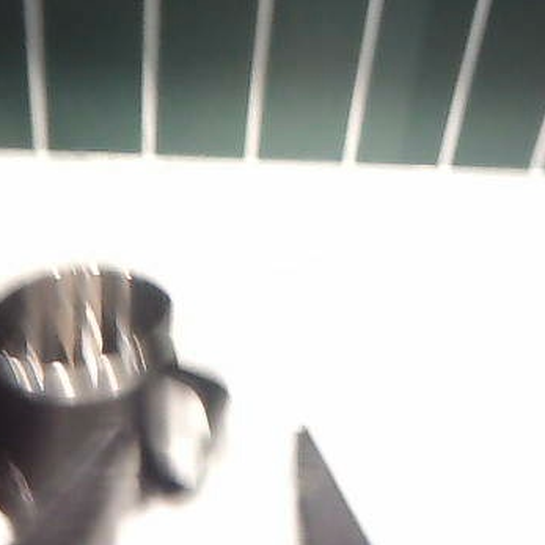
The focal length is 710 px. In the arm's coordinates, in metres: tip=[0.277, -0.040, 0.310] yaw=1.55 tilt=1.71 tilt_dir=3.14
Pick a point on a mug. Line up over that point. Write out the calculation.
Mug: pixel (76, 395)
Going straight down, the gripper lands: below the picture
Gap right in the picture ≈ -0.062 m
Gap up in the picture ≈ 0.149 m
Picture right, in the arm's axes = (cos(yaw), sin(yaw)) = (cos(1.55), sin(1.55)) = (0.021, 1.000)
Picture up, in the arm's axes = (-sin(yaw), cos(yaw)) = (-1.000, 0.021)
Move = gap right × picture right + gap up × picture up = -0.062 × (0.021, 1.000) + 0.149 × (-1.000, 0.021) = (-0.150, -0.059) m
Target = tip + move = (0.277, -0.040) + (-0.150, -0.059) = (0.127, -0.099) m
Length of the move = √((-0.150)² + (-0.059)²) = 0.161 m
Lined up to begin with (within 0.02 m)? 0.161 ≥ 0.02, so no
